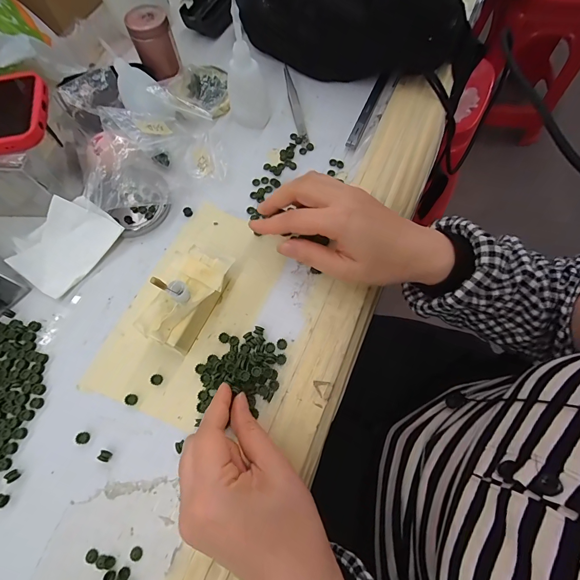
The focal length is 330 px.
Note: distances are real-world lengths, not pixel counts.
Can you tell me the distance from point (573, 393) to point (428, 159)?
0.254 m

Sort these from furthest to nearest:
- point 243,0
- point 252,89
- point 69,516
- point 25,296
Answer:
1. point 243,0
2. point 252,89
3. point 25,296
4. point 69,516

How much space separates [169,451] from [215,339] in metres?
0.093

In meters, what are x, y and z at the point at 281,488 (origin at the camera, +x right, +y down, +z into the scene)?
(-0.005, 0.118, 0.195)

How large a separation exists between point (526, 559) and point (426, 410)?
188mm

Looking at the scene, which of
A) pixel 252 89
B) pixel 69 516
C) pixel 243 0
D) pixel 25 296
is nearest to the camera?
pixel 69 516

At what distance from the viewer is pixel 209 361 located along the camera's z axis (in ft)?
0.893

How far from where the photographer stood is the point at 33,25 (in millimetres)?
357

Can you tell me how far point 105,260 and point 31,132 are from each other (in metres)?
0.117

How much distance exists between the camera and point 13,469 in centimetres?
24.9

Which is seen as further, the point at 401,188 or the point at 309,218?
the point at 401,188

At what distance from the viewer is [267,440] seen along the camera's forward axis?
22.2 centimetres

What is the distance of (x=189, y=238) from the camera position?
322mm

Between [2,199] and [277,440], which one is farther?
[2,199]

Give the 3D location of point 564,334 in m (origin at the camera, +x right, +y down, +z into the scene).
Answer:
(0.254, 0.042, 0.304)

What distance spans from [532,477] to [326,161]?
314 millimetres

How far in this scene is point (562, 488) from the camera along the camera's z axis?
179mm

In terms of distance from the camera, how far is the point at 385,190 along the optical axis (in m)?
0.329

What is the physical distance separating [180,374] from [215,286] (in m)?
0.081

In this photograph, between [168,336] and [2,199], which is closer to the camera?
[168,336]

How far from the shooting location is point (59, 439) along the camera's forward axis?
0.850 feet

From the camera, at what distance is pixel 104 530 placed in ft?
0.780

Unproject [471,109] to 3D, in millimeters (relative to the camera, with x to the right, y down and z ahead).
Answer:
(436, -435, 788)
